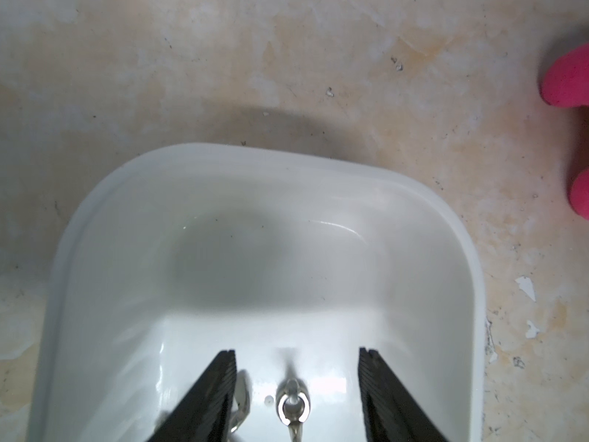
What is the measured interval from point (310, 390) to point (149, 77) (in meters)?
0.21

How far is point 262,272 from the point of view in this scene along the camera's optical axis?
15.5 cm

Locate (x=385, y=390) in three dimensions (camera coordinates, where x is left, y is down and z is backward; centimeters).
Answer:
(-2.6, 4.6, -7.0)

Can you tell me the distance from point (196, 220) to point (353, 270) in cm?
10.2

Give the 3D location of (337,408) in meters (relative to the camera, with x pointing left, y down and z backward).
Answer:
(-0.027, 0.110, -0.153)

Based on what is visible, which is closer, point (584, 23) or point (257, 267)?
point (257, 267)

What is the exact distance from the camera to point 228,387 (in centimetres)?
8.6

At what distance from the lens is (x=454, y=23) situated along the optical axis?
175mm

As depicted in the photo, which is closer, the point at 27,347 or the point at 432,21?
the point at 27,347

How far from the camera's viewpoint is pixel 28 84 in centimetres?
15.1

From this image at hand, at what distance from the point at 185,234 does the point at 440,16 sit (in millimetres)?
227

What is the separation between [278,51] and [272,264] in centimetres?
13.1

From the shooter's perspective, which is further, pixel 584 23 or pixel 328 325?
pixel 584 23

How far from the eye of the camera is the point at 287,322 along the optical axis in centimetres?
15.4

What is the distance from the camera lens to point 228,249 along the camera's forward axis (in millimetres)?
154

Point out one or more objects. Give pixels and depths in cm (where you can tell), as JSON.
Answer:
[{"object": "storage box", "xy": [265, 160]}, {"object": "wing nut", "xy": [294, 406], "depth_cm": 15.0}]

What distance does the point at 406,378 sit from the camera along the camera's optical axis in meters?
0.14

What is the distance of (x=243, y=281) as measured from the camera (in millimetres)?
154
